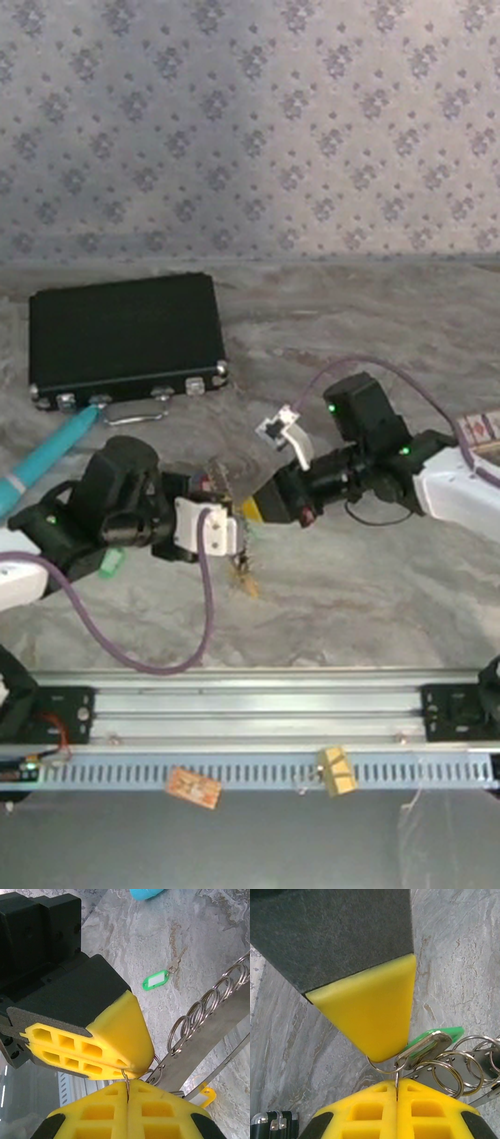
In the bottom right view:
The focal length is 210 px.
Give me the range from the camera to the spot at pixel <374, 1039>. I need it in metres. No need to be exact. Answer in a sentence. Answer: The range from the camera to the spot at pixel <374, 1039> is 0.07 m.
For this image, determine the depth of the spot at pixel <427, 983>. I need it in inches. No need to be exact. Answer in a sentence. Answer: The spot at pixel <427, 983> appears at a camera distance of 10 in.
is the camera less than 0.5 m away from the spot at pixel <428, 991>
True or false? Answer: True.
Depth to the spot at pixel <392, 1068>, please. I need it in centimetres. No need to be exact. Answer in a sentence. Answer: The depth of the spot at pixel <392, 1068> is 25 cm.
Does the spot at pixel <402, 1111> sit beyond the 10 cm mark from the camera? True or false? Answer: False.
